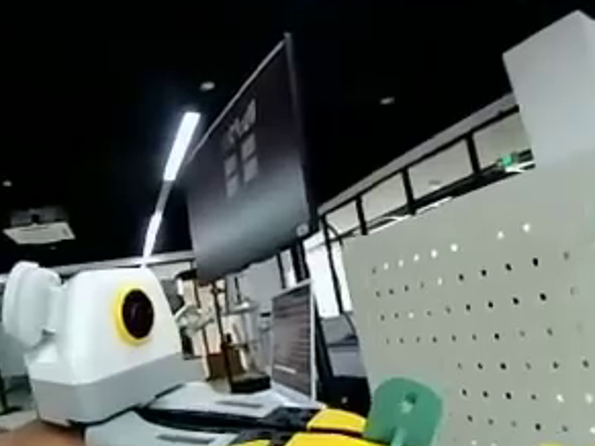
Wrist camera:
### Check whether the distance from the camera to the point at (x=405, y=156) exceeds 2 metres. Answer yes or no.
yes

### Depth-wise, the point at (x=148, y=179) or the point at (x=234, y=197): which comes first?
the point at (x=234, y=197)

### Relative to the camera, is the point at (x=561, y=391) farther off than the point at (x=504, y=72)? Answer yes or no.
no

### How far off is the point at (x=148, y=179) from the point at (x=504, y=72)?
3.52 metres

### If I'm looking through this camera, how far away is the point at (x=52, y=232)?
4.85 metres

### How far does the camera sit from the point at (x=297, y=295)?
0.91 metres

